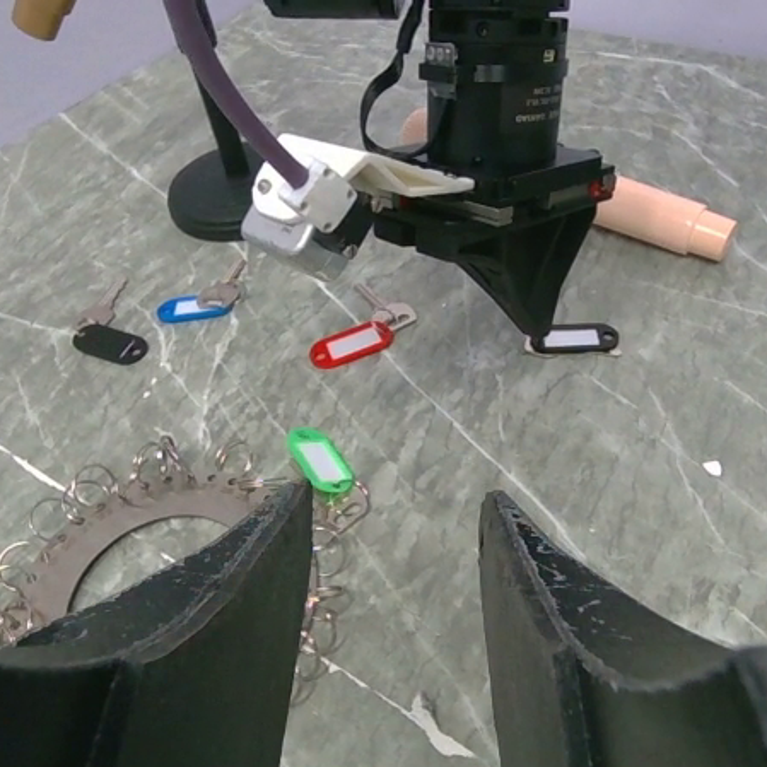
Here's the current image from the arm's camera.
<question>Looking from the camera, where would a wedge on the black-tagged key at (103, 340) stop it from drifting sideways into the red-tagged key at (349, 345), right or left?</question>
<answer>right</answer>
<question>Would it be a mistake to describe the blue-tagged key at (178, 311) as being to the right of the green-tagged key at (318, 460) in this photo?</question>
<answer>yes</answer>
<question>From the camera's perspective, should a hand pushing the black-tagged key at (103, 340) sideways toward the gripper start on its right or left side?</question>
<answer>left</answer>
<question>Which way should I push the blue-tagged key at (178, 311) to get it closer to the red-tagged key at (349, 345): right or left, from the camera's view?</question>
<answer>right</answer>
